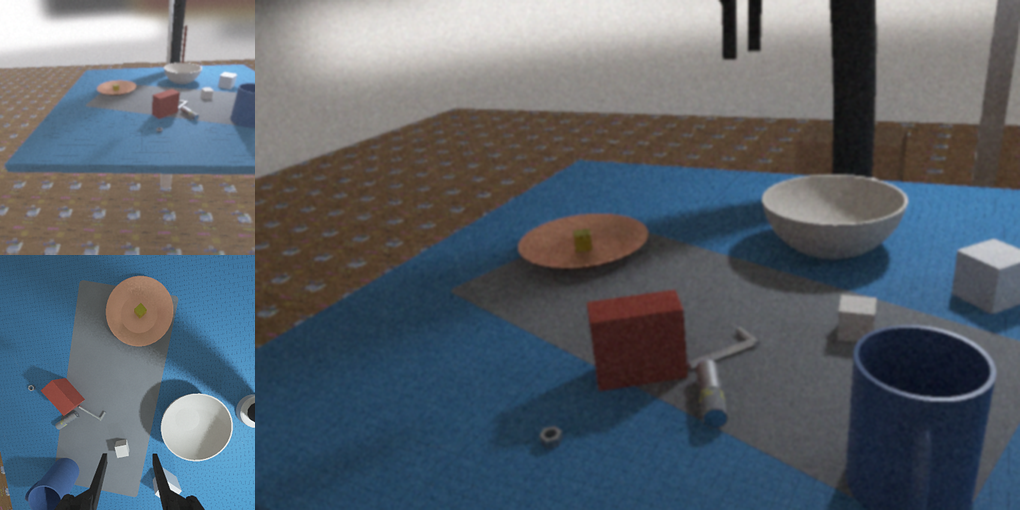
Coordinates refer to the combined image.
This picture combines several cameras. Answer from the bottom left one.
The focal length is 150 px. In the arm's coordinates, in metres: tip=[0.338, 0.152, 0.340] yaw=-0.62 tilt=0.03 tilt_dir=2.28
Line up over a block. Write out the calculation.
Block: pixel (121, 448)
Going straight down, the gripper lands at: (132, 402)
Gap right in the image: about -0.031 m
Gap up in the image: about -0.124 m
Image right, in the arm's axes = (cos(yaw), sin(yaw)) = (cos(-0.62), sin(-0.62)) = (0.814, -0.581)
Image up, in the arm's axes = (-sin(yaw), cos(yaw)) = (0.581, 0.814)
Move = gap right * image right + gap up * image up = -0.031 * (0.814, -0.581) + (-0.124) * (0.581, 0.814) = (-0.097, -0.083) m
Goal = tip + move = (0.338, 0.152) + (-0.097, -0.083) = (0.241, 0.069) m
Length of the move = sqrt((-0.097)^2 + (-0.083)^2) = 0.128 m
Already lined up (within 0.02 m)? 0.128 >= 0.02, so no
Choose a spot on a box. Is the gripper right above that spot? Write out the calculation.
Box: pixel (62, 395)
Going straight down, the gripper lands at: (132, 402)
Gap right in the image: about -0.170 m
Gap up in the image: about 0.033 m
Image right, in the arm's axes = (cos(yaw), sin(yaw)) = (cos(-0.62), sin(-0.62)) = (0.814, -0.581)
Image up, in the arm's axes = (-sin(yaw), cos(yaw)) = (0.581, 0.814)
Move = gap right * image right + gap up * image up = -0.170 * (0.814, -0.581) + 0.033 * (0.581, 0.814) = (-0.119, 0.126) m
Goal = tip + move = (0.338, 0.152) + (-0.119, 0.126) = (0.219, 0.278) m
Length of the move = sqrt((-0.119)^2 + 0.126^2) = 0.173 m
Lined up (within 0.02 m)? 0.173 >= 0.02, so no
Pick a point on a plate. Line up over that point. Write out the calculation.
Plate: pixel (129, 320)
Going straight down, the gripper lands at: (132, 402)
Gap right in the image: about -0.009 m
Gap up in the image: about 0.228 m
Image right, in the arm's axes = (cos(yaw), sin(yaw)) = (cos(-0.62), sin(-0.62)) = (0.814, -0.581)
Image up, in the arm's axes = (-sin(yaw), cos(yaw)) = (0.581, 0.814)
Move = gap right * image right + gap up * image up = -0.009 * (0.814, -0.581) + 0.228 * (0.581, 0.814) = (0.125, 0.191) m
Goal = tip + move = (0.338, 0.152) + (0.125, 0.191) = (0.463, 0.343) m
Length of the move = sqrt(0.125^2 + 0.191^2) = 0.228 m
Already lined up (within 0.02 m)? 0.228 >= 0.02, so no
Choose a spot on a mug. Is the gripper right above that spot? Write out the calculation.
Mug: pixel (54, 480)
Going straight down, the gripper lands at: (132, 402)
Gap right in the image: about -0.195 m
Gap up in the image: about -0.181 m
Image right, in the arm's axes = (cos(yaw), sin(yaw)) = (cos(-0.62), sin(-0.62)) = (0.814, -0.581)
Image up, in the arm's axes = (-sin(yaw), cos(yaw)) = (0.581, 0.814)
Move = gap right * image right + gap up * image up = -0.195 * (0.814, -0.581) + (-0.181) * (0.581, 0.814) = (-0.264, -0.034) m
Goal = tip + move = (0.338, 0.152) + (-0.264, -0.034) = (0.074, 0.118) m
Length of the move = sqrt((-0.264)^2 + (-0.034)^2) = 0.266 m
Lined up (within 0.02 m)? 0.266 >= 0.02, so no
